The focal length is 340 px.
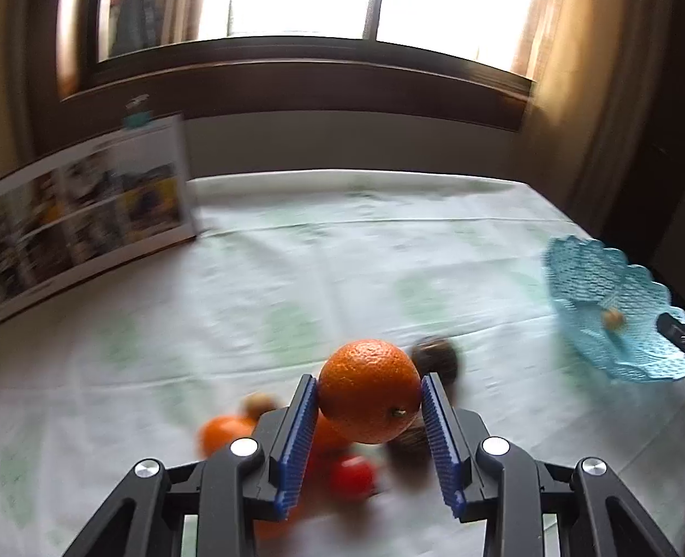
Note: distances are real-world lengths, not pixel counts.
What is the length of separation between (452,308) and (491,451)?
0.244 meters

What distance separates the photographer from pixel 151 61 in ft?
1.867

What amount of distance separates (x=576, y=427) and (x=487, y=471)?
8.64 inches

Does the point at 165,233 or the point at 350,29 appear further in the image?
the point at 350,29

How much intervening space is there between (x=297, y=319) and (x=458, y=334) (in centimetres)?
13.9

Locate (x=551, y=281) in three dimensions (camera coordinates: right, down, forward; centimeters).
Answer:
(18.3, 0.0, 25.6)

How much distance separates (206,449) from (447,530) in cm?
14.8

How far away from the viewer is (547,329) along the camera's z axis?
0.286 metres

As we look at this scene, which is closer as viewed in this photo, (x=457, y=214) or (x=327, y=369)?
(x=327, y=369)

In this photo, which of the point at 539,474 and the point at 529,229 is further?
the point at 529,229

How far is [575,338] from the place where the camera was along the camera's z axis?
0.239 meters

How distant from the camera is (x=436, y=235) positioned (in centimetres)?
39.7

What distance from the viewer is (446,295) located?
314mm

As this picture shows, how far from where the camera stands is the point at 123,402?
196 mm

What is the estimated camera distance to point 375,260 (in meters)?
0.347

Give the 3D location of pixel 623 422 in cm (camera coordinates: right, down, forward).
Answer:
(24.8, 12.5, 19.9)

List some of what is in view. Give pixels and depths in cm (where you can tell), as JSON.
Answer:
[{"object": "basket", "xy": [629, 351], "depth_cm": 26.0}, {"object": "kiwi", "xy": [613, 318], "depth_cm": 27.5}, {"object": "photo board", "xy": [78, 220]}]

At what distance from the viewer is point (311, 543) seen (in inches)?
5.63
